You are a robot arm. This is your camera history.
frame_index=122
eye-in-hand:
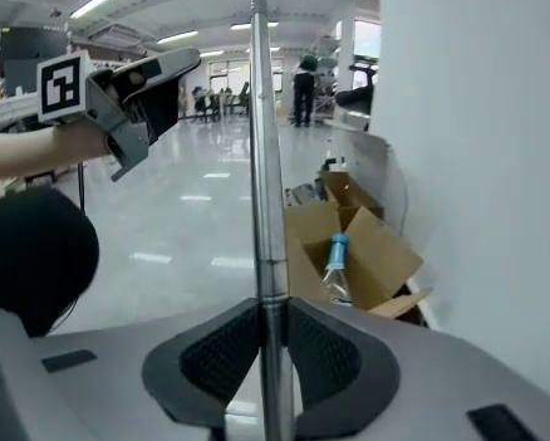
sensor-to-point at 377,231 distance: 404 millimeters.
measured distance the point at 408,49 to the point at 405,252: 466 millimeters.
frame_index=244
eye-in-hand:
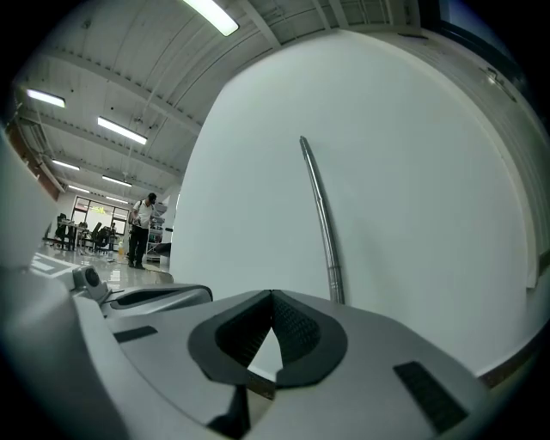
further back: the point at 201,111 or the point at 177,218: The point at 201,111.
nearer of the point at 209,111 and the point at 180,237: The point at 180,237.
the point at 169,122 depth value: 1948 millimeters.
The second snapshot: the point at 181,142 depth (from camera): 2596 millimeters.
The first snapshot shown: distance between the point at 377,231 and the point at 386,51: 515 millimeters.
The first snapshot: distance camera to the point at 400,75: 345 millimeters.
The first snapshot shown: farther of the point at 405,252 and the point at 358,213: The point at 358,213.
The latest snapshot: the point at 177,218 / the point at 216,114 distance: 835 millimeters.
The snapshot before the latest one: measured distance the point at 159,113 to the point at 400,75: 547 millimeters.
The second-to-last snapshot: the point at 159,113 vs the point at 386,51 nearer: The point at 159,113.
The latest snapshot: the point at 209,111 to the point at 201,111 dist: 164 millimeters.
